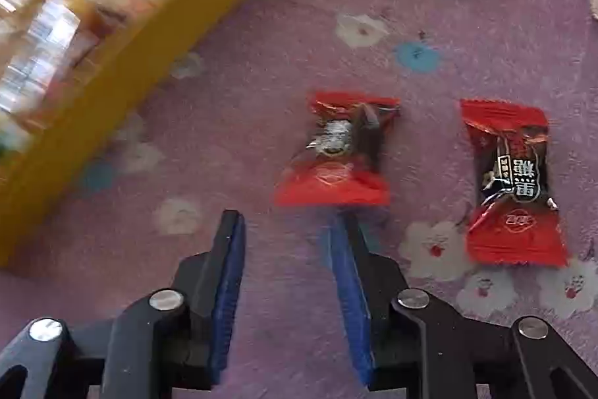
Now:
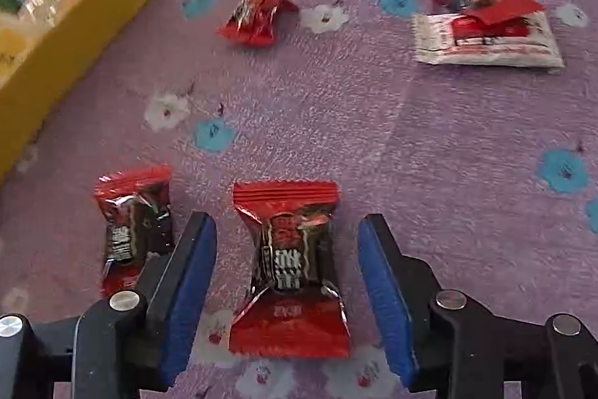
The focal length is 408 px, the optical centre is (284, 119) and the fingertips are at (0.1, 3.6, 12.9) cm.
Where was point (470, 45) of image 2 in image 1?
out of view
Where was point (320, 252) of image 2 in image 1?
[544, 167]
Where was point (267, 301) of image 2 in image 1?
[502, 208]
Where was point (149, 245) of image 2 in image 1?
[364, 156]
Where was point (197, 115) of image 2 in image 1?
[397, 37]
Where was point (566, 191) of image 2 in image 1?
out of view
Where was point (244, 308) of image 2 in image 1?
[480, 216]
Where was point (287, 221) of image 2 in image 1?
[516, 136]
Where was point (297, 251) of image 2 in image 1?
[530, 162]
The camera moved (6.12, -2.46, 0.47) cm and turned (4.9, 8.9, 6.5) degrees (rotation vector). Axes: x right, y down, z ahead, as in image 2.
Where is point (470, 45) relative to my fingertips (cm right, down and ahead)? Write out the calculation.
Match in image 1: out of view, so can't triangulate
Depth ≈ 16.9 cm
Right of the camera ≈ 8.4 cm
Down from the camera ≈ -3.4 cm
Offset = (right, down, depth) - fingertips = (8.4, -3.4, 16.9) - (0.1, 3.6, 12.9) = (8.3, -7.0, 4.0) cm
Between the fingers? no
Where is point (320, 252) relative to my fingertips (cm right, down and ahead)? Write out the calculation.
Match in image 1: (544, 167)
Lens distortion: too large to triangulate
Depth ≈ 12.6 cm
Right of the camera ≈ 1.2 cm
Down from the camera ≈ 4.3 cm
Offset = (right, down, depth) - fingertips = (1.2, 4.3, 12.6) - (0.1, 3.6, 12.9) = (1.1, 0.7, -0.3) cm
Between the fingers? yes
